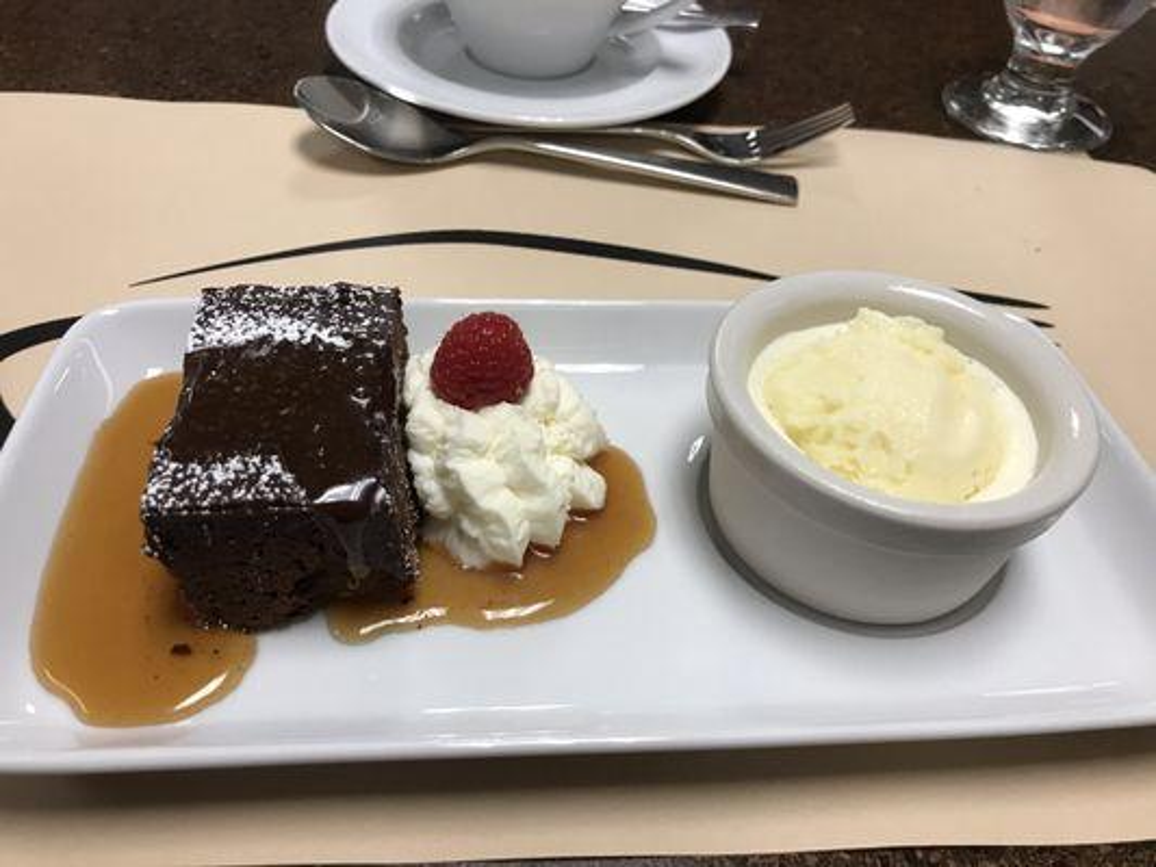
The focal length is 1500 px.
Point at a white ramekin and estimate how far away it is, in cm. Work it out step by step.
Position in the image: (855, 519)
Endpoints: (712, 467), (1098, 449)
Apparent span = √((1098 - 712)² + (467 - 449)²) = 386 px
Physical span ≈ 8.6 cm
Depth = focal length · physical span / apparent span = 1500 · 8.6 / 386 = 33.4 cm
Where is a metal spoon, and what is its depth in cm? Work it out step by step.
Position in the image: (450, 146)
Endpoints: (298, 102), (797, 193)
Apparent span = √((797 - 298)² + (193 - 102)²) = 507 px
Physical span ≈ 16.2 cm
Depth = focal length · physical span / apparent span = 1500 · 16.2 / 507 = 47.9 cm
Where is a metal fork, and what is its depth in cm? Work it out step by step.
Position in the image: (712, 137)
Endpoints: (443, 120), (846, 124)
Apparent span = √((846 - 443)² + (124 - 120)²) = 403 px
Physical span ≈ 13.4 cm
Depth = focal length · physical span / apparent span = 1500 · 13.4 / 403 = 49.9 cm
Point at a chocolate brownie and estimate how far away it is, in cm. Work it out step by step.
Position in the image: (285, 458)
Endpoints: (259, 627), (315, 289)
Apparent span = √((315 - 259)² + (627 - 289)²) = 343 px
Physical span ≈ 7.4 cm
Depth = focal length · physical span / apparent span = 1500 · 7.4 / 343 = 32.4 cm
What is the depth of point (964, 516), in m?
0.32
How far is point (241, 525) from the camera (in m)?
0.32
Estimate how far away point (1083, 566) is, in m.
0.36
